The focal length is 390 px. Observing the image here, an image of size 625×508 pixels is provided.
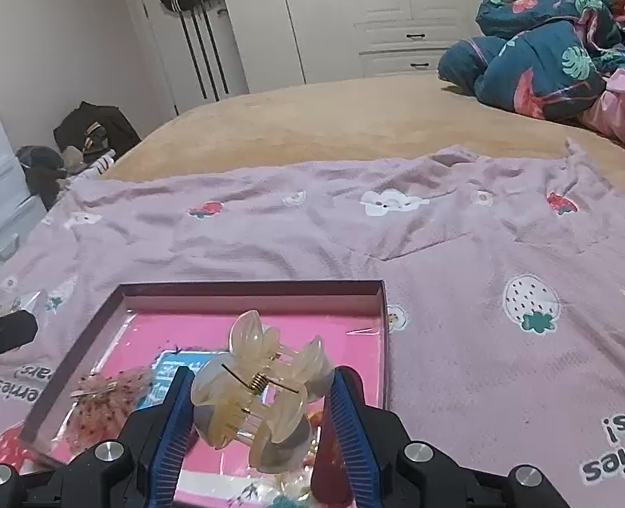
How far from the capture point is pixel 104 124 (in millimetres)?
1990

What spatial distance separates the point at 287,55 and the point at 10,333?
8.566 feet

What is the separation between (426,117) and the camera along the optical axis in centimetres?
95.0

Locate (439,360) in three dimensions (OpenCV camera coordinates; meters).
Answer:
(0.111, 0.089, 0.309)

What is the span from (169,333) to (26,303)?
0.685 feet

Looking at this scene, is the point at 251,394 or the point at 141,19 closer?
the point at 251,394

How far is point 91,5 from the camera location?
2.11 meters

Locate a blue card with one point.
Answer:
(167, 373)

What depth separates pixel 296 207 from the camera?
22.02 inches

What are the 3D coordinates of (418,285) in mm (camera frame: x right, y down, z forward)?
(110, 31, 388)

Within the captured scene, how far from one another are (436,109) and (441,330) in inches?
34.30

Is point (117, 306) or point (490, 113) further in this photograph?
point (490, 113)

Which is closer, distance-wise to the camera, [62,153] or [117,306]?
[117,306]

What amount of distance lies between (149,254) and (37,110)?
79.53 inches

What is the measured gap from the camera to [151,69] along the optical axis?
9.607 ft

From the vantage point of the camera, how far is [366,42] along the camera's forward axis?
2262 millimetres

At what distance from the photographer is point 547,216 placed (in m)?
0.44

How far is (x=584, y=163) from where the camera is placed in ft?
1.75
